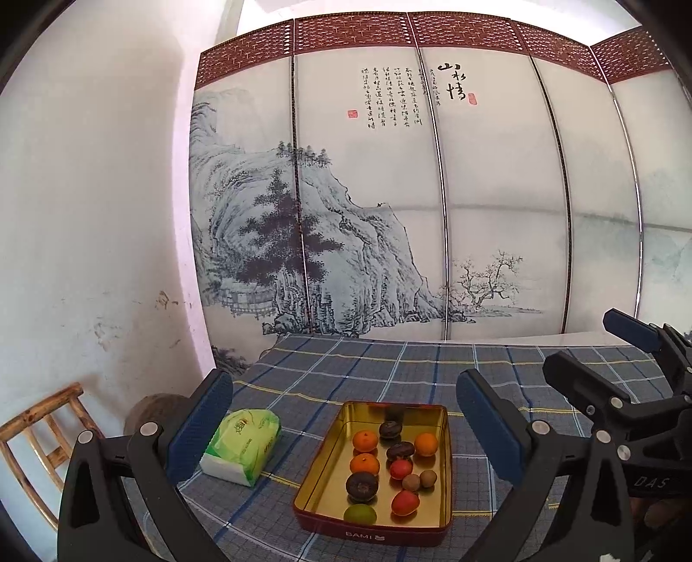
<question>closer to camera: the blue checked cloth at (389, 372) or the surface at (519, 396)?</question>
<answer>Should be the surface at (519, 396).</answer>
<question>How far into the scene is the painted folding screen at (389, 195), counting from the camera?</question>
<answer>Looks like 83.4 cm.</answer>
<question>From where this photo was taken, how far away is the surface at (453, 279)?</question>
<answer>Depth: 86.2 cm.</answer>
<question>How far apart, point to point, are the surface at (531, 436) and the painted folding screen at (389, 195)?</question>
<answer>I'd say 86.7 cm.</answer>
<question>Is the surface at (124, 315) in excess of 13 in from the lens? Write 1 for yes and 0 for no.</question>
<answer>1</answer>
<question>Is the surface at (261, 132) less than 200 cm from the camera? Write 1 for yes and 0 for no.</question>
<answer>1</answer>
